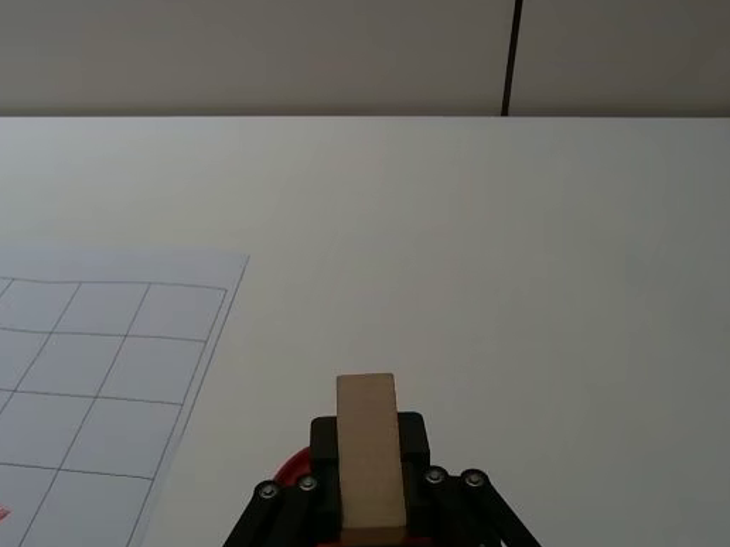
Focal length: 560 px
Input: What's the z-distance of the surface at column 180, row 157 from the camera? Roughly is fine.
Output: 14 inches
Input: So how far away from us is the surface at column 193, row 160 in this picture? Roughly is fine.
Output: 14 inches
Input: Estimate the real-world distance between the surface at column 408, row 130 and the surface at column 193, row 160. Roughly is fine.
Output: 6 inches
